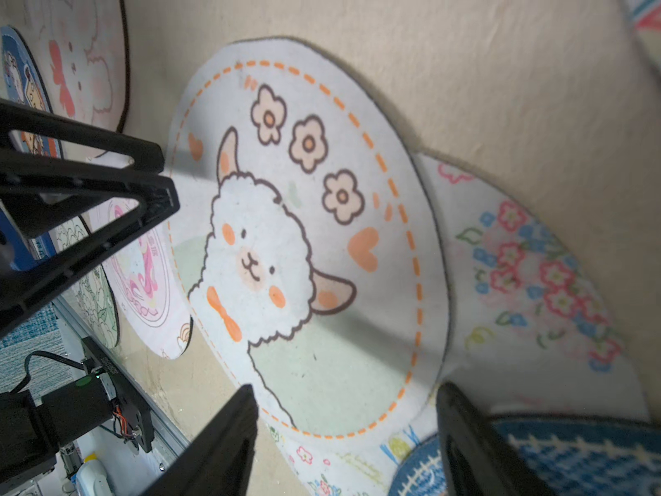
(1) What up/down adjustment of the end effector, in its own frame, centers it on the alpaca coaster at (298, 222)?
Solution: Up by 1.7 in
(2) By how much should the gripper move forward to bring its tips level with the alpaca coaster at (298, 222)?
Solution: Roughly 1.9 in
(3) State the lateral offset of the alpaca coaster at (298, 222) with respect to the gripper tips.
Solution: Left by 0.9 in
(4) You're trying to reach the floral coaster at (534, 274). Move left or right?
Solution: Right
